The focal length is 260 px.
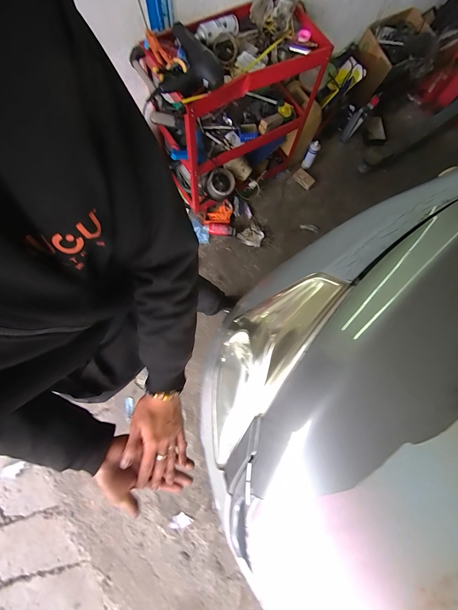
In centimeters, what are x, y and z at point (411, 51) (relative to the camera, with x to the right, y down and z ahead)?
(99.6, -138.5, 144.4)

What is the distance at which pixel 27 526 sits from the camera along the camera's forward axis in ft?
3.912

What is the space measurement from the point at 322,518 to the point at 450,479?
25.2cm

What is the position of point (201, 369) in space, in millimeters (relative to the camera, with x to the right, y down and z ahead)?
(-139, 331, 1353)

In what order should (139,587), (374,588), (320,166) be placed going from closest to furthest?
(374,588) → (139,587) → (320,166)

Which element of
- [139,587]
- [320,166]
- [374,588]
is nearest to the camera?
[374,588]

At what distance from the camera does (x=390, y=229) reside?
0.644m

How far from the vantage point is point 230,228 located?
5.112 feet

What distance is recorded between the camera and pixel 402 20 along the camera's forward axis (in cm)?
167.2

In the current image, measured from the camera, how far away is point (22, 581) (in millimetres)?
1139

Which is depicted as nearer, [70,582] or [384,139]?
[70,582]

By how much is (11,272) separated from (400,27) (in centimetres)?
242.1

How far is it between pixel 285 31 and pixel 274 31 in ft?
0.145

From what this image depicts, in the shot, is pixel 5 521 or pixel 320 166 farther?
pixel 320 166

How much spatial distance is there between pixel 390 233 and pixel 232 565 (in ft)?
4.744

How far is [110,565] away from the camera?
1125mm

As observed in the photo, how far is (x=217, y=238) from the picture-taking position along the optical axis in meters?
1.558

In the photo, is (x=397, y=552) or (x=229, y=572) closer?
(x=397, y=552)

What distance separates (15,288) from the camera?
18.9 centimetres

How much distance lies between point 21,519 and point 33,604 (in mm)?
329

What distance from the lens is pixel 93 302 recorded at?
270 millimetres

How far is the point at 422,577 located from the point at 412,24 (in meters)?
2.625

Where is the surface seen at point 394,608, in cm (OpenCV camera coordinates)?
(28.0, 51.2, 44.6)
